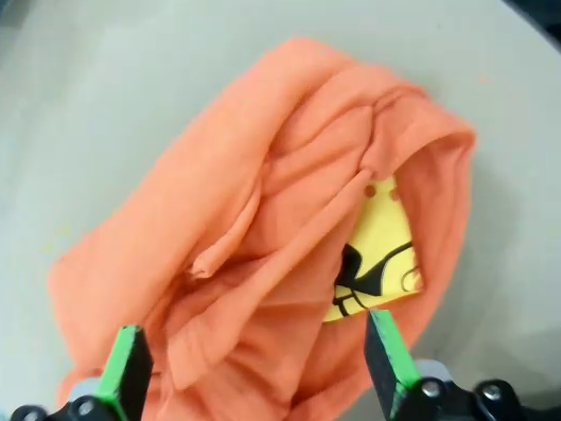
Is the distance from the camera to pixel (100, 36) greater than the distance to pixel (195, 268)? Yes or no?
Yes.
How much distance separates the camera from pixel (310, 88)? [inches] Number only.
6.9
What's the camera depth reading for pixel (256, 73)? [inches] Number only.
7.3
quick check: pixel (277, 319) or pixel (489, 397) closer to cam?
pixel (489, 397)
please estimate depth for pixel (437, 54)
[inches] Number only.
8.1
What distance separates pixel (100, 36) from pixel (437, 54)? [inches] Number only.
9.2
